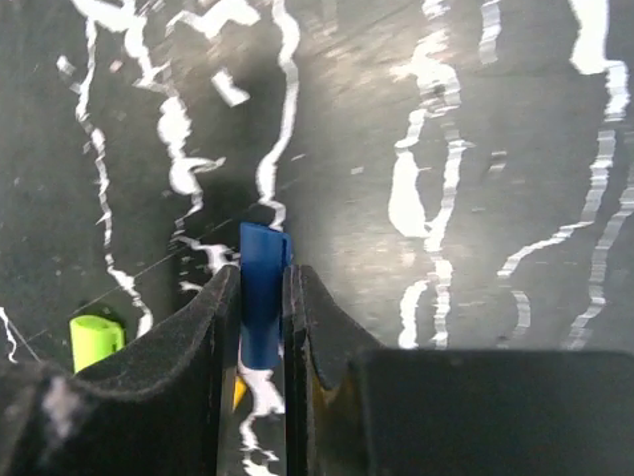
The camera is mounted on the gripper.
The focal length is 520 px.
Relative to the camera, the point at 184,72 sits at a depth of 0.148m.
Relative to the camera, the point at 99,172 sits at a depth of 0.154m.
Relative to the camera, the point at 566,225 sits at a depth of 0.173m.
